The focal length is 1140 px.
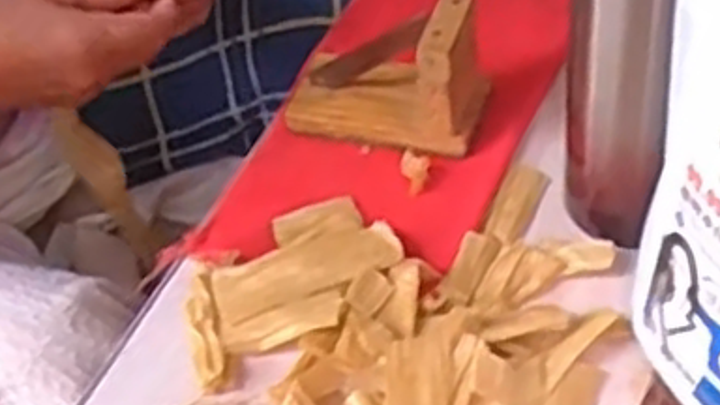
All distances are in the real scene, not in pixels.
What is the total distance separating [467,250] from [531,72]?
0.16 meters

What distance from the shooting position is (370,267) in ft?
1.94

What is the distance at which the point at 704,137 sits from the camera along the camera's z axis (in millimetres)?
407

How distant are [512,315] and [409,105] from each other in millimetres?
161

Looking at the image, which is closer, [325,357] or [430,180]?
[325,357]

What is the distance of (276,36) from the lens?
2.854 feet

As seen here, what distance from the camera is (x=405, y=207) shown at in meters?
0.64

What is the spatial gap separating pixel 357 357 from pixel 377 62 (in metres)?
0.20

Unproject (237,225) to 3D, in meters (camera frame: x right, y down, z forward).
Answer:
(-0.069, 0.013, 0.645)

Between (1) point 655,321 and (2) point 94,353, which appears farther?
(2) point 94,353

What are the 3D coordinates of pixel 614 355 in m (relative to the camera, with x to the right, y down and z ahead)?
(0.122, 0.074, 0.545)

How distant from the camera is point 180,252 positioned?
636mm

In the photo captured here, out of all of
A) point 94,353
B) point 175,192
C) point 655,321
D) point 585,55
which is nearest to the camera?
point 655,321

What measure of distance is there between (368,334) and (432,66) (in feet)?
0.52

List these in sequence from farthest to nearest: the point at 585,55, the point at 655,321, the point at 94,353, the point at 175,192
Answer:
1. the point at 175,192
2. the point at 94,353
3. the point at 585,55
4. the point at 655,321

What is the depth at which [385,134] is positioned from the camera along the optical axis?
66.9 centimetres

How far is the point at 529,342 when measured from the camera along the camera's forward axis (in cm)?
55.1

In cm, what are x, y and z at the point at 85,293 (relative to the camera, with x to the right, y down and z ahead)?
(-16.1, 5.3, 67.1)

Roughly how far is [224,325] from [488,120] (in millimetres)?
205

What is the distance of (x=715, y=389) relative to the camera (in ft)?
1.54

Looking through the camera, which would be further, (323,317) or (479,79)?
(479,79)

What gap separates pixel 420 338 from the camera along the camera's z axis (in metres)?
0.55
